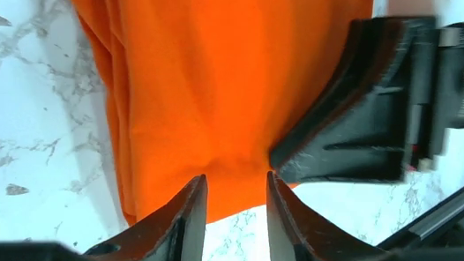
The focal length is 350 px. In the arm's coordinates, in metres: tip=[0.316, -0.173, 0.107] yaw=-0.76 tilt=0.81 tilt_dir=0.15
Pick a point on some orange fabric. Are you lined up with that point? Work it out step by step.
Orange fabric: at (214, 26)
Where the gripper would land if it went straight down: (175, 146)
Gap right in the picture ≈ 0.032 m
Gap up in the picture ≈ 0.068 m
Picture right, in the arm's axes = (cos(yaw), sin(yaw)) = (cos(-0.76), sin(-0.76)) = (0.725, -0.689)
Picture up, in the arm's axes = (-sin(yaw), cos(yaw)) = (0.689, 0.725)
Move = gap right × picture right + gap up × picture up = 0.032 × (0.725, -0.689) + 0.068 × (0.689, 0.725) = (0.070, 0.027) m
Target = tip + move = (0.316, -0.173) + (0.070, 0.027) = (0.386, -0.146) m
Length of the move = √(0.070² + 0.027²) = 0.075 m
Lined up (within 0.02 m)? 0.075 ≥ 0.02, so no
